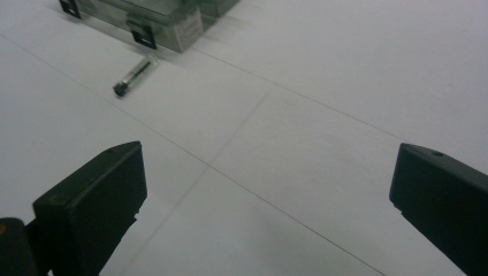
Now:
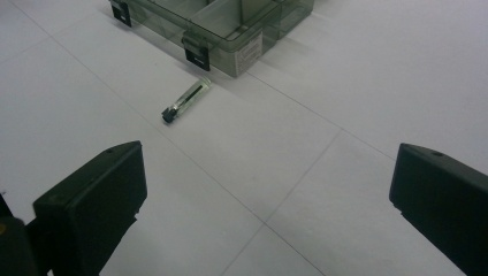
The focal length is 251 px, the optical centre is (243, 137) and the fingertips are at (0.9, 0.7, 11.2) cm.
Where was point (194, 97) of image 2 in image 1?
[143, 72]
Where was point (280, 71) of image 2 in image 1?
[220, 44]
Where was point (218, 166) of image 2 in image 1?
[167, 126]
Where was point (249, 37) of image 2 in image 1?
[185, 12]
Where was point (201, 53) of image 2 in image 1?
[145, 31]
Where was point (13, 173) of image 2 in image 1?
out of view
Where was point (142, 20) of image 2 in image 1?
[91, 12]
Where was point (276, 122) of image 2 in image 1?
[218, 85]
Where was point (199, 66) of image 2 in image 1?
[147, 45]
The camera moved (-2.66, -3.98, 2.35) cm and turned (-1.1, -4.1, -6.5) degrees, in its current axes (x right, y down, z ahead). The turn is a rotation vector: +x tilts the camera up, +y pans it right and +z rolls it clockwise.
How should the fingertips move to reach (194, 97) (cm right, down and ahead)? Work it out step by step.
Same point in image 1: (143, 72)
Lens distortion: small
With the camera's turn undone = (143, 72) rotated by (1.1, 4.1, 6.5) degrees = (171, 59)
Parallax in y = 59 - 97 = -38 px
Pixels from centre = 59 - 137 = -78 px
Depth = (focal length · move down - pixels from centre · move ahead) / parallax = (251 · (-3.98) - (-78) · 2.35) / (-38) = (-998.98 - (-183.3)) / (-38) = -815.68 / (-38) = 21.5 cm
Right of the camera = (x - centre x) · depth / focal length = (194 - 243) · 21.5 / 251 = -4.2 cm
Down from the camera = (y - centre y) · depth / focal length = (97 - 137) · 21.5 / 251 = -3.4 cm
From the fingertips = (right, down, depth) - fingertips = (-4.2, -3.4, 21.5) - (0.9, 0.7, 11.2) = (-5.1, -4.1, 10.3) cm
Is that point where the fingertips would close? no
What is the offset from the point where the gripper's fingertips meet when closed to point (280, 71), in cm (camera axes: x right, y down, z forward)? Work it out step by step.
Same point in image 1: (220, 44)
Lens distortion: small
With the camera's turn undone = (220, 44) rotated by (1.1, 4.1, 6.5) degrees = (249, 38)
Parallax in y = 38 - 71 = -33 px
Pixels from centre = 38 - 137 = -99 px
Depth = (focal length · move down - pixels from centre · move ahead) / parallax = (251 · (-3.98) - (-99) · 2.35) / (-33) = (-998.98 - (-232.65)) / (-33) = -766.33 / (-33) = 23.2 cm
Right of the camera = (x - centre x) · depth / focal length = (280 - 243) · 23.2 / 251 = 3.4 cm
Down from the camera = (y - centre y) · depth / focal length = (71 - 137) · 23.2 / 251 = -6.1 cm
From the fingertips = (right, down, depth) - fingertips = (3.4, -6.1, 23.2) - (0.9, 0.7, 11.2) = (2.5, -6.8, 12.0) cm
Is that point where the fingertips would close? no
